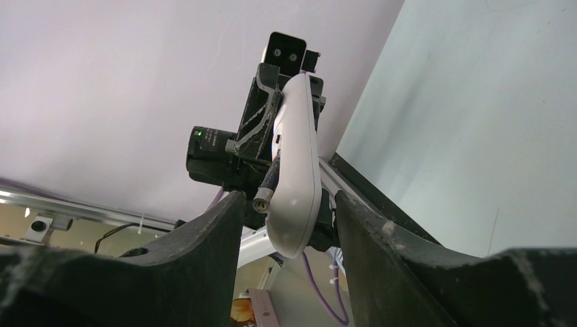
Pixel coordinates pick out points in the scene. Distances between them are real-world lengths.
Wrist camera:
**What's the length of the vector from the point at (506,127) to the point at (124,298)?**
39.9 cm

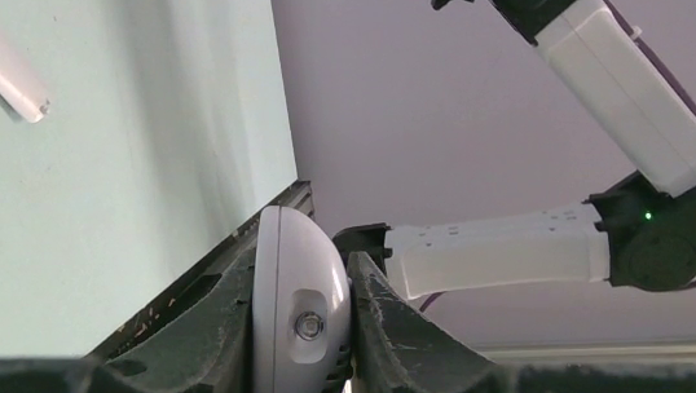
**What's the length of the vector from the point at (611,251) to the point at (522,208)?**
32.5 cm

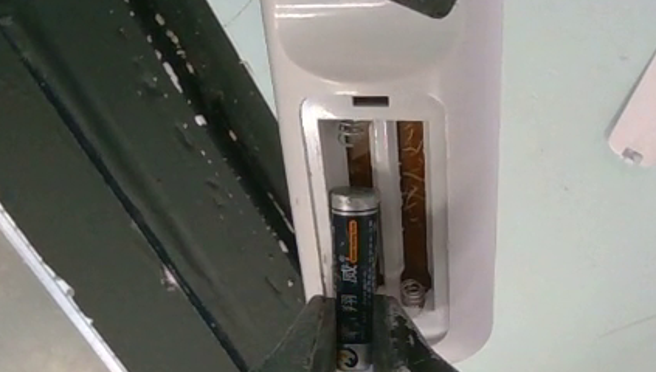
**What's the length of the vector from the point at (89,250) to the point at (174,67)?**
10.9 cm

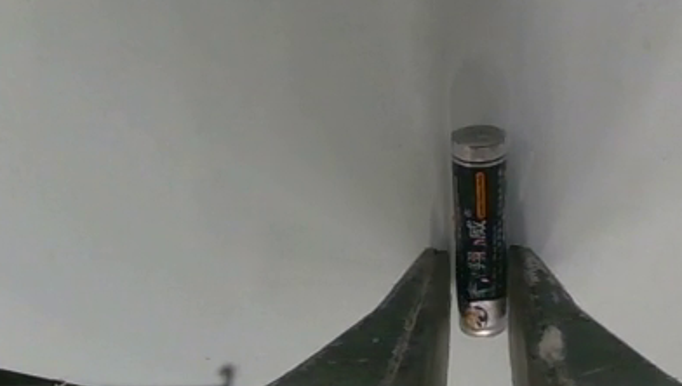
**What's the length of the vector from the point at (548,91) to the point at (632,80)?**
1.5 cm

